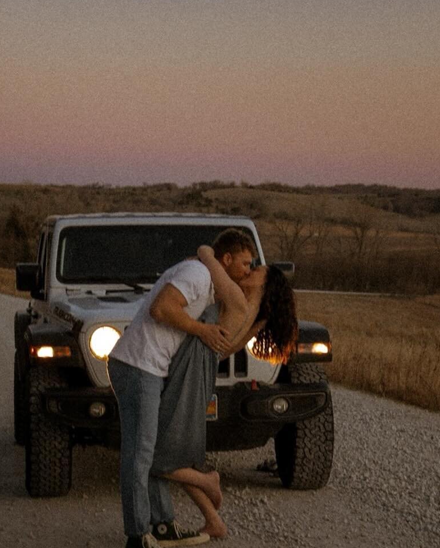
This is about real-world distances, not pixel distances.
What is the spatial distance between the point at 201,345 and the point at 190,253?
2.86 metres

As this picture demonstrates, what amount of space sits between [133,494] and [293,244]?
6890 cm

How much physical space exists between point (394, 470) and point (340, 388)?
5.83 metres

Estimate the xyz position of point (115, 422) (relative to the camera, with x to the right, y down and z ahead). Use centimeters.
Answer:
(-68, 97, 694)

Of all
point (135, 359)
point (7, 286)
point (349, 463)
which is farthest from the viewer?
point (7, 286)

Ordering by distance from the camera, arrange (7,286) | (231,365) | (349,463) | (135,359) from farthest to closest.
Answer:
(7,286) → (349,463) → (231,365) → (135,359)

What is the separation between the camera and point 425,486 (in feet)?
25.9

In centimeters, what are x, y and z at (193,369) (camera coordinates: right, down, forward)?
(-15, 52, 583)

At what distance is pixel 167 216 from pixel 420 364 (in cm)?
809

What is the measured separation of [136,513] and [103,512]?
1.23 metres

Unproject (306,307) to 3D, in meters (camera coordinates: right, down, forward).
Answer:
(3.75, 1.47, 45.97)

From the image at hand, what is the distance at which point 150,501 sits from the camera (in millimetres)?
6094

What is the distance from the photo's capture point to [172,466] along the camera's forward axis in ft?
19.3

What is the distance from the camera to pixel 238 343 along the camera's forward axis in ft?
18.9

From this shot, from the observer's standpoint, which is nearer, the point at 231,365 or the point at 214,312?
the point at 214,312

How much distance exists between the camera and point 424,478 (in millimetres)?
8190

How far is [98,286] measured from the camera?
8.52m

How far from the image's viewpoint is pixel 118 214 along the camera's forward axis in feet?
28.8

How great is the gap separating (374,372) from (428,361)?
60.8 inches

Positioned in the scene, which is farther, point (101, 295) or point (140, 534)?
point (101, 295)

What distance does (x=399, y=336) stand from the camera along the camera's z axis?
29.7m

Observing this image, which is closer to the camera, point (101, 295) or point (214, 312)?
point (214, 312)

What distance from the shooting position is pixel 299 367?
744 centimetres
